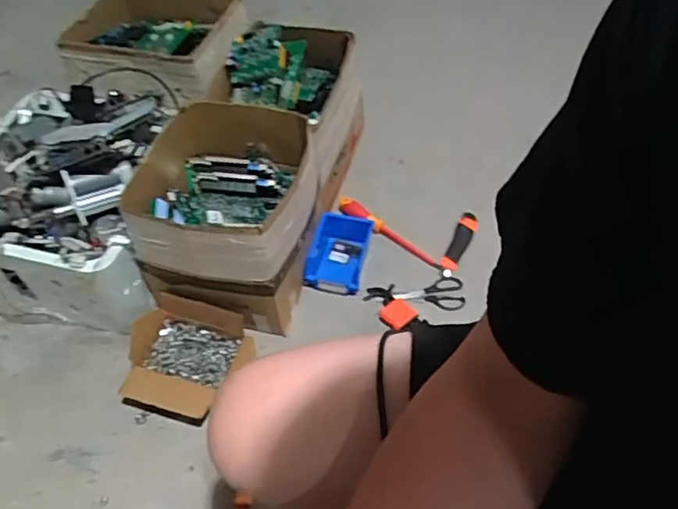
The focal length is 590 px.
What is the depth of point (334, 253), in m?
1.097
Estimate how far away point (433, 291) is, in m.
1.087
